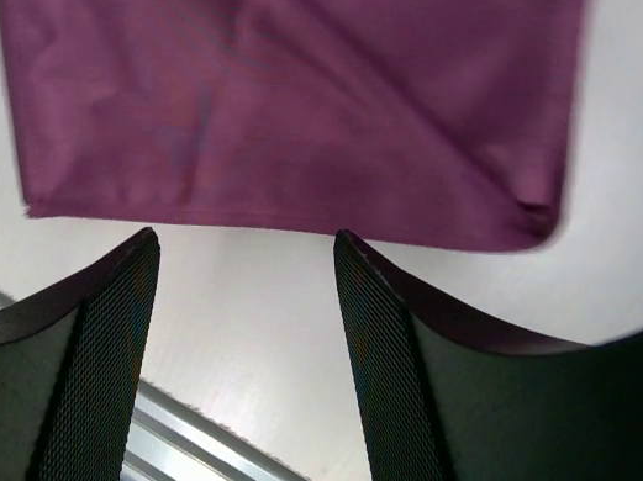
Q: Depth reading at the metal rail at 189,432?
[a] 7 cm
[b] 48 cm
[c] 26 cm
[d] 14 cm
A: c
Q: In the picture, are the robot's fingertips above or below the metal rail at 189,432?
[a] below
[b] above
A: b
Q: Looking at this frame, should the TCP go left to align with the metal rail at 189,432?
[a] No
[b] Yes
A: b
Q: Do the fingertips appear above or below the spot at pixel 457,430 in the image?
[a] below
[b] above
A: b
